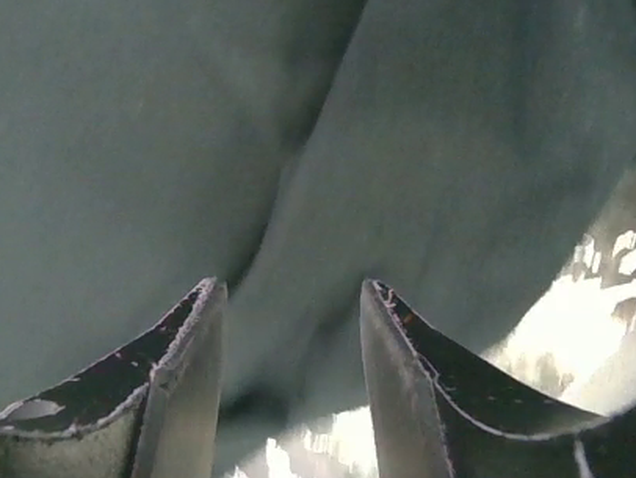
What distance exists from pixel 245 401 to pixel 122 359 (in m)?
0.182

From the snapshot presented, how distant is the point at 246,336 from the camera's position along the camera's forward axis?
251 mm

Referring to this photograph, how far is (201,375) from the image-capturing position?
11.4cm

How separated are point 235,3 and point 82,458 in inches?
7.81

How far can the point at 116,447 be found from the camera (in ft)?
0.208

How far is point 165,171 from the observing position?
25.8 cm

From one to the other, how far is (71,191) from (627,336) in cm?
23.9

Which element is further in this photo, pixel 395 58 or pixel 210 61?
pixel 210 61

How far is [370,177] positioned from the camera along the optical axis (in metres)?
0.220

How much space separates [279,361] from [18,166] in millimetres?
152

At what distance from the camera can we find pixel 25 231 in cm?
29.4

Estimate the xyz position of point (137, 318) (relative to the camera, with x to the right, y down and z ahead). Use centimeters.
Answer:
(-8.7, 3.8, 29.5)

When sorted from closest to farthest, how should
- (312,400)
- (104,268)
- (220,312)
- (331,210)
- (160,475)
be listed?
(160,475) → (220,312) → (331,210) → (312,400) → (104,268)

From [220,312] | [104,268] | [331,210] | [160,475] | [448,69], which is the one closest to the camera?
[160,475]

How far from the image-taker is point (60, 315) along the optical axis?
0.309 meters

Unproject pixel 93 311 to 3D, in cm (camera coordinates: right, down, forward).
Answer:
(-11.1, 3.6, 30.1)

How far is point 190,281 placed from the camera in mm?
277

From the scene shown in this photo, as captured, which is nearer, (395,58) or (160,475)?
(160,475)

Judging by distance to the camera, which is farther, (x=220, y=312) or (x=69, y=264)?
(x=69, y=264)

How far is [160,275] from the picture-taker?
11.03 inches

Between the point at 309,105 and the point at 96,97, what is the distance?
0.311 feet

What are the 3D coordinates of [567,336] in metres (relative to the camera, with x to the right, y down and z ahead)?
(0.094, 0.037, 0.236)
